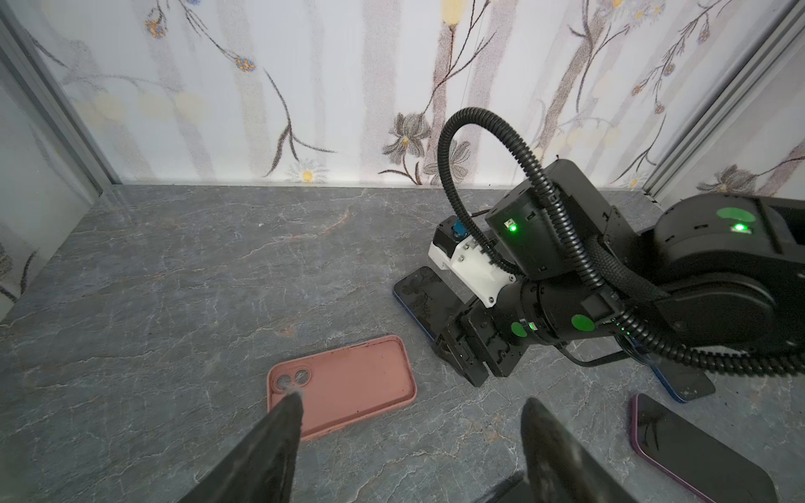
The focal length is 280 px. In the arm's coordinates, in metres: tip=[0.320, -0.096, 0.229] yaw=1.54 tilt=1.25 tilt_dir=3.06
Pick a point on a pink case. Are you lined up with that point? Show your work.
Pink case: pixel (359, 383)
Going straight down, the gripper lands at: (367, 495)
Error right in the picture ≈ -0.019 m
Error up in the picture ≈ 0.089 m
Picture right, in the arm's axes = (cos(yaw), sin(yaw)) = (cos(1.54), sin(1.54)) = (0.031, 1.000)
Picture up, in the arm's axes = (-sin(yaw), cos(yaw)) = (-1.000, 0.031)
Move = error right · picture right + error up · picture up = -0.019 · (0.031, 1.000) + 0.089 · (-1.000, 0.031) = (-0.090, -0.016) m
Target = tip + move = (0.320, -0.096) + (-0.090, -0.016) = (0.230, -0.112) m
Length of the move = √((-0.090)² + (-0.016)²) = 0.091 m
Lined up (within 0.02 m)? 0.091 ≥ 0.02, so no
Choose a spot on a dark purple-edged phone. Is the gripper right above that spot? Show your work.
Dark purple-edged phone: pixel (677, 447)
Going straight down, the gripper lands at: (367, 495)
Error right in the picture ≈ 0.343 m
Error up in the picture ≈ 0.040 m
Picture right, in the arm's axes = (cos(yaw), sin(yaw)) = (cos(1.54), sin(1.54)) = (0.031, 1.000)
Picture up, in the arm's axes = (-sin(yaw), cos(yaw)) = (-1.000, 0.031)
Move = error right · picture right + error up · picture up = 0.343 · (0.031, 1.000) + 0.040 · (-1.000, 0.031) = (-0.029, 0.344) m
Target = tip + move = (0.320, -0.096) + (-0.029, 0.344) = (0.291, 0.248) m
Length of the move = √((-0.029)² + 0.344²) = 0.345 m
Lined up (within 0.02 m)? 0.345 ≥ 0.02, so no
